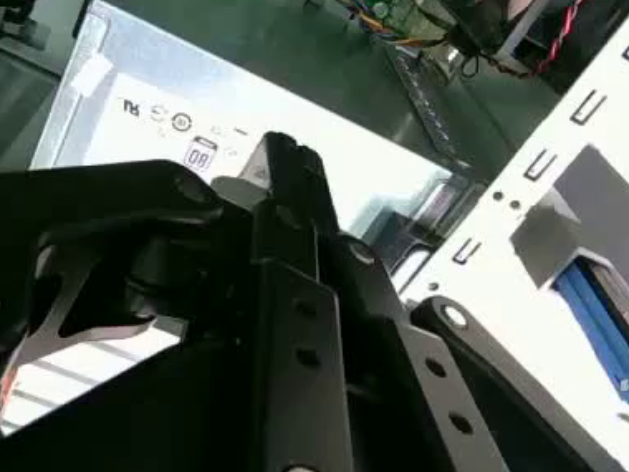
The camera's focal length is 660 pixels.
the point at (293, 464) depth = 66 millimeters
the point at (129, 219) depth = 99 millimeters
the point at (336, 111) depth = 217 millimeters
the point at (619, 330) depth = 359 millimeters
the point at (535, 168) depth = 214 millimeters
